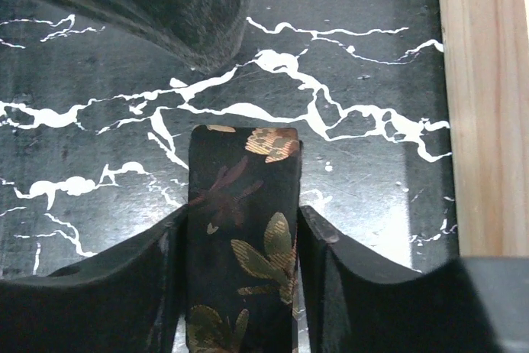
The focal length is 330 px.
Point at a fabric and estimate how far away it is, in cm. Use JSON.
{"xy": [243, 158], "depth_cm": 11.4}
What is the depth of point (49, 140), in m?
0.15
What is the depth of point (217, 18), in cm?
8.1
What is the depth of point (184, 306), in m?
0.12
